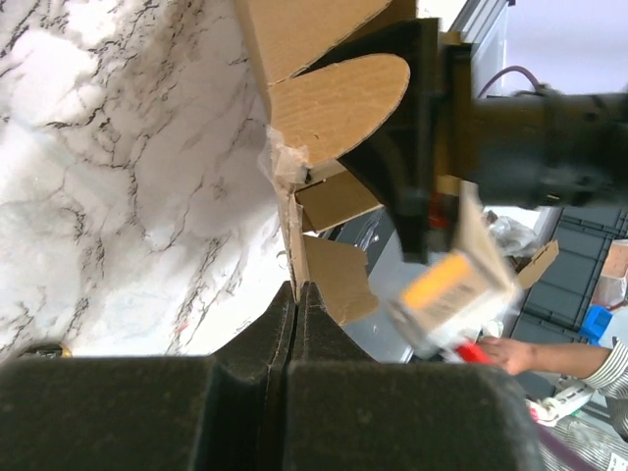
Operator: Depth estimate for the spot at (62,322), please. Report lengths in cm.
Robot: 21.0 cm
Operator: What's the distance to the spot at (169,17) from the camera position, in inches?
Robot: 8.0 in
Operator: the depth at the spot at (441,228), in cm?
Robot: 19.3 cm
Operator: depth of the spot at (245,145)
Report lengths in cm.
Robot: 27.7 cm
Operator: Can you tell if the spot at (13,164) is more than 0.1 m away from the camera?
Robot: Yes
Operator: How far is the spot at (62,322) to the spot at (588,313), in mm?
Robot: 2512 mm
